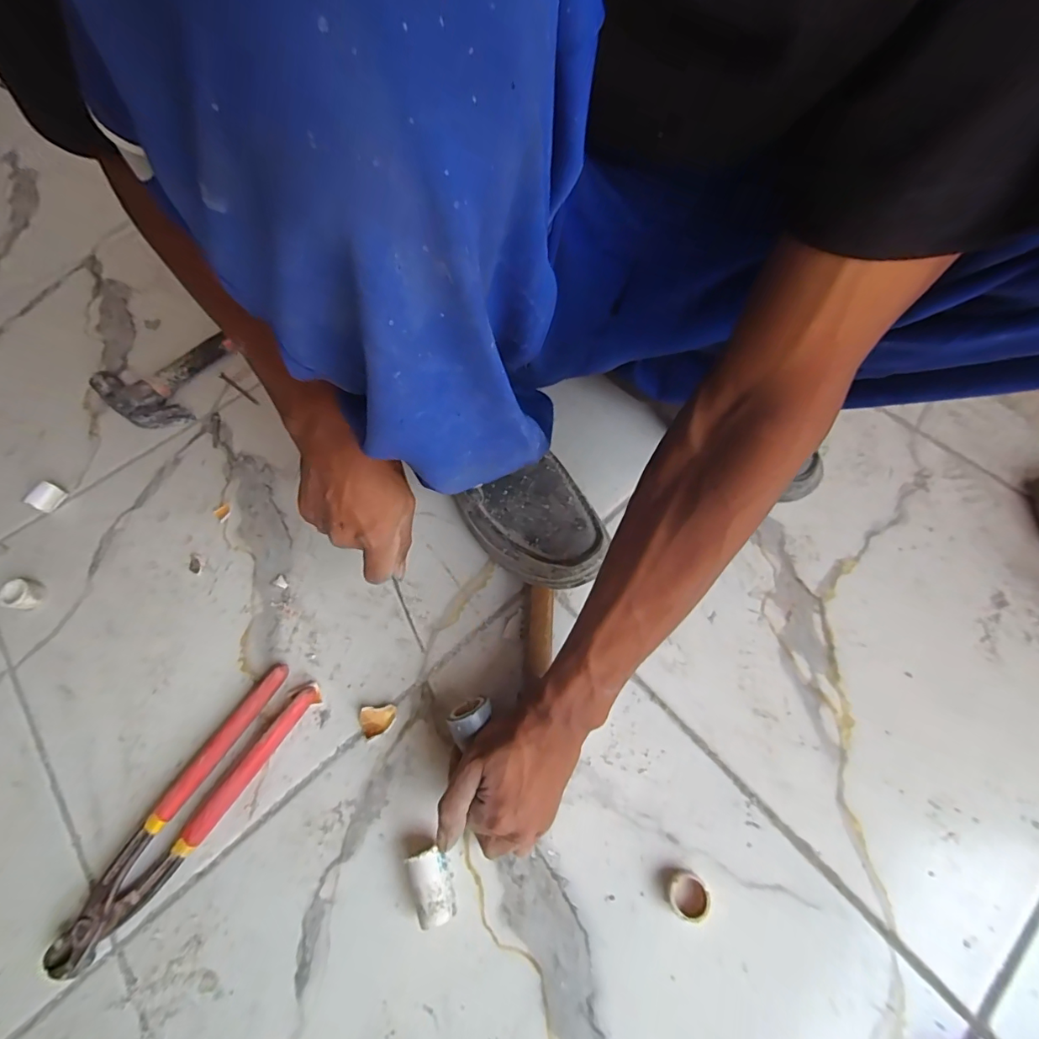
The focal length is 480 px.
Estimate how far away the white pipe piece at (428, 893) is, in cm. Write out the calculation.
Edges: (424, 851), (442, 925)
Real size ≈ 5.3 cm
Apparent size = √((442 − 424)² + (925 − 851)²) = 76 px
Distance = focal length × real size / apparent size = 480 × 5.3 / 76 = 33.5 cm
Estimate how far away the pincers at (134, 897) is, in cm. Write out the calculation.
Edges: (306, 683), (57, 980)
Real size ≈ 29.4 cm
Apparent size = √((306 − 57)² + (980 − 683)²) = 388 px
Distance = focal length × real size / apparent size = 480 × 29.4 / 388 = 36.4 cm
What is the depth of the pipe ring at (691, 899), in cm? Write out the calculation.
Edges: (689, 871), (689, 922)
Real size ≈ 3.5 cm
Apparent size = 922 − 871 = 51 px
Distance = focal length × real size / apparent size = 480 × 3.5 / 51 = 32.9 cm
